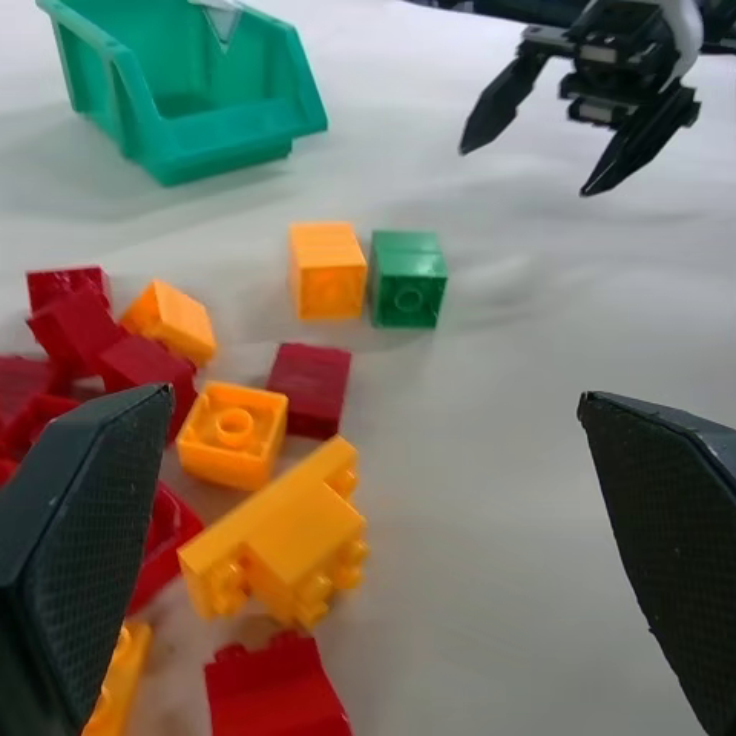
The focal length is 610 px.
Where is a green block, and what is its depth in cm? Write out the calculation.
Position in the image: (407, 282)
Edge pixels: (408, 232), (408, 327)
Span in pixels = 327 − 232 = 95 px
True span ≈ 4.4 cm
Distance = focal length × true span ÷ span in pixels = 610 × 4.4 ÷ 95 = 28.3 cm
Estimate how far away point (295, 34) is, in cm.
38.8
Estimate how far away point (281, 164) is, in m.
0.392
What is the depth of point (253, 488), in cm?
20.1
